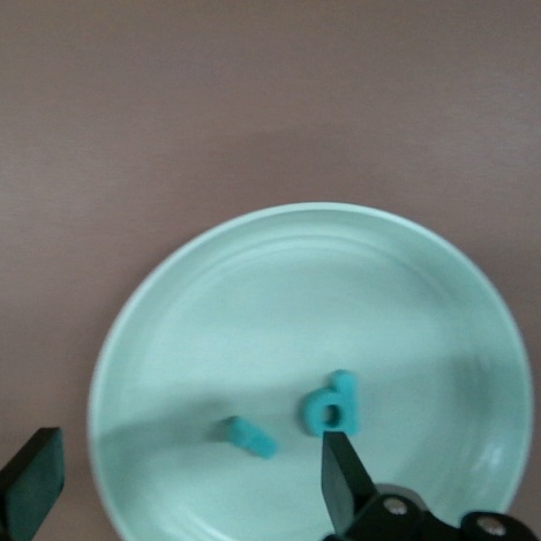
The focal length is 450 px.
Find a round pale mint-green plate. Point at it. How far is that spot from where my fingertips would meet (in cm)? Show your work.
Where the fingertips would meet: pixel (196, 441), depth ≈ 16.4 cm
Round pale mint-green plate: pixel (287, 294), depth ≈ 21.3 cm
Ahead = object depth - fingertip depth = 21.3 - 16.4 = 4.9 cm
Right of the fingertips ≈ 4.0 cm
Down from the fingertips ≈ -5.2 cm
Total distance = √(ahead² + right² + down²) = √(4.9² + 4.0² + (-5.2)²) = 8.2 cm
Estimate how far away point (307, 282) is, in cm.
21.3
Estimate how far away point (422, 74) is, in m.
0.211
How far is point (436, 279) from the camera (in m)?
0.205
